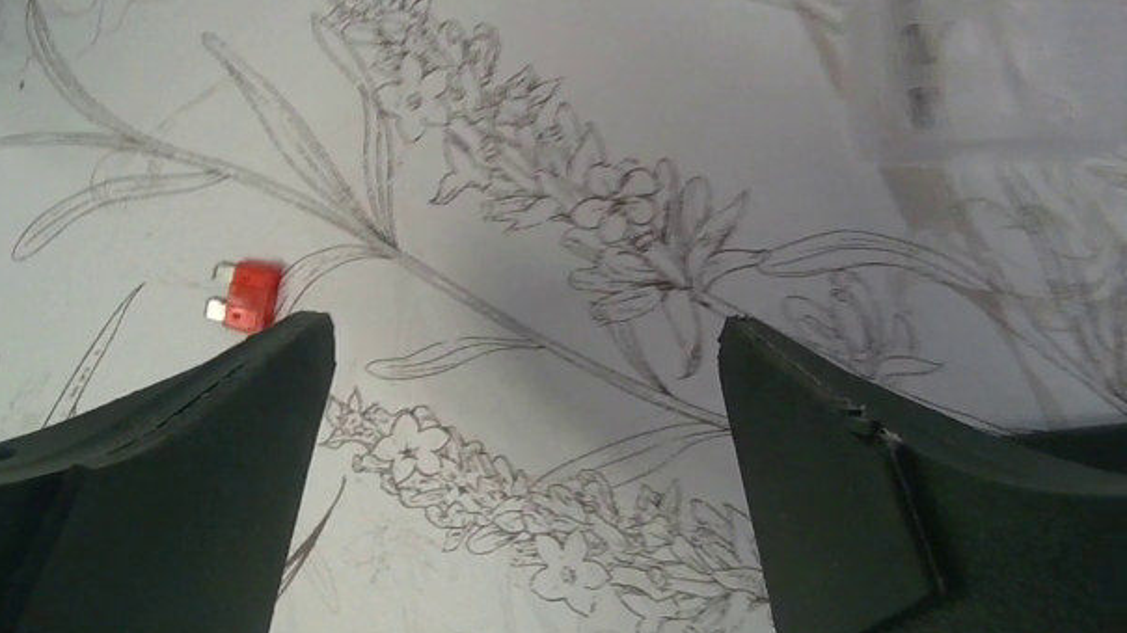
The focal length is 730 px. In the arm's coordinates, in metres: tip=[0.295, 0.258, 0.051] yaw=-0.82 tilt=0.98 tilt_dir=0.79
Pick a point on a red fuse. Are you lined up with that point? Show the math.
Red fuse: pixel (246, 308)
Spot straight below the gripper: (527, 327)
Gap right in the image ≈ -0.076 m
Gap up in the image ≈ 0.005 m
Image right, in the arm's axes = (cos(yaw), sin(yaw)) = (cos(-0.82), sin(-0.82)) = (0.682, -0.731)
Image up, in the arm's axes = (-sin(yaw), cos(yaw)) = (0.731, 0.682)
Move = gap right × image right + gap up × image up = -0.076 × (0.682, -0.731) + 0.005 × (0.731, 0.682) = (-0.048, 0.059) m
Goal = tip + move = (0.295, 0.258) + (-0.048, 0.059) = (0.247, 0.317) m
Length of the move = √((-0.048)² + 0.059²) = 0.076 m
Lined up (within 0.02 m)? 0.076 ≥ 0.02, so no
